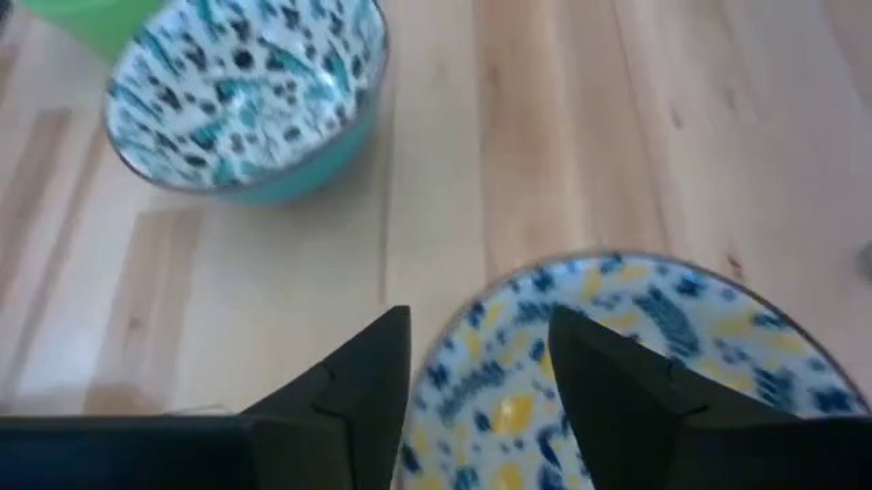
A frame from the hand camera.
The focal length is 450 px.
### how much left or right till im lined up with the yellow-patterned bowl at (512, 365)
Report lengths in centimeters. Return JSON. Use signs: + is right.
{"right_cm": 1.6}

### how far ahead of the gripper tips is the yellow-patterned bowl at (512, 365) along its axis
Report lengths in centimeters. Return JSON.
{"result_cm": 4.1}

